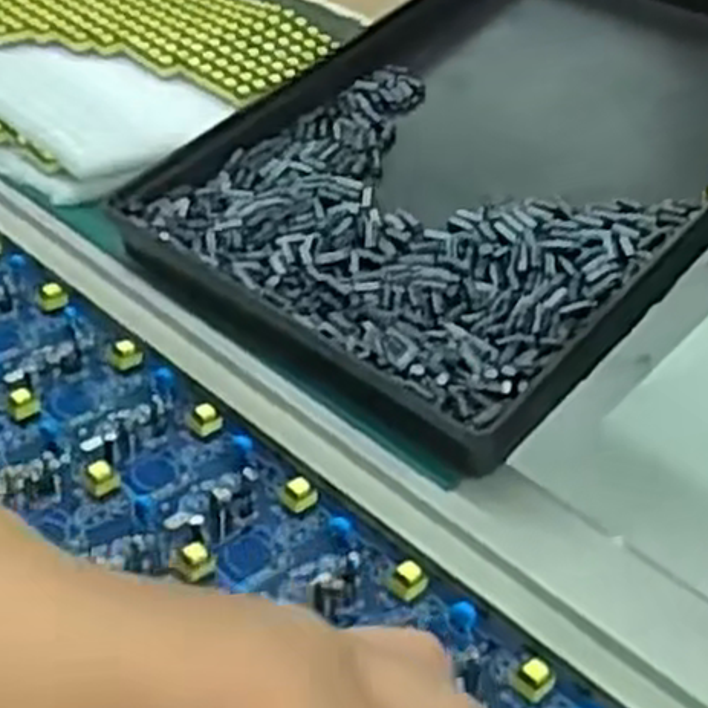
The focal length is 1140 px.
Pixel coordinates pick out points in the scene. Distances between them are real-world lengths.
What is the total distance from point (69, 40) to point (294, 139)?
0.159 meters

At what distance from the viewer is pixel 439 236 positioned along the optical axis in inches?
17.63

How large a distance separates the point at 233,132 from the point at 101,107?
0.260 ft

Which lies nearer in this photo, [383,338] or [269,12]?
[383,338]

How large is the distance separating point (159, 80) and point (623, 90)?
22.1cm

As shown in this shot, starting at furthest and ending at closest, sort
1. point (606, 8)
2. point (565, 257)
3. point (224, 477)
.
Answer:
1. point (606, 8)
2. point (565, 257)
3. point (224, 477)

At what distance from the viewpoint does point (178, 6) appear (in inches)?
23.62

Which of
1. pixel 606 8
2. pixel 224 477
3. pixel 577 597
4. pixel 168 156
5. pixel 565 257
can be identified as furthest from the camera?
pixel 606 8

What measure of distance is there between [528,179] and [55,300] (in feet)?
0.646

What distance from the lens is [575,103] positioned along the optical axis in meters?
0.499

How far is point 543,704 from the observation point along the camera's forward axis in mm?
324

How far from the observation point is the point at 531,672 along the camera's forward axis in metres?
0.324

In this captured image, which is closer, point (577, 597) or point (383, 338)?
point (577, 597)

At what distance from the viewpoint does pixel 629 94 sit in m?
0.495

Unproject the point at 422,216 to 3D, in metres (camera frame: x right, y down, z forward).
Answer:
(0.028, -0.056, 0.457)

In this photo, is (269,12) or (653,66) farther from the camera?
(269,12)

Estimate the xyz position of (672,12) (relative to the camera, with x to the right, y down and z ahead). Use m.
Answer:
(0.154, -0.165, 0.539)

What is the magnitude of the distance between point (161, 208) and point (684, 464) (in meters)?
0.280

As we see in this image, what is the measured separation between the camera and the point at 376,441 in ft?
1.284

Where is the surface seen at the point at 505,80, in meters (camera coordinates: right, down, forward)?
(0.070, -0.127, 0.520)

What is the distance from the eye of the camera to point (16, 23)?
23.03 inches

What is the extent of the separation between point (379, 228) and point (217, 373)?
0.089 metres

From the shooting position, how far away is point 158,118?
1.673 ft
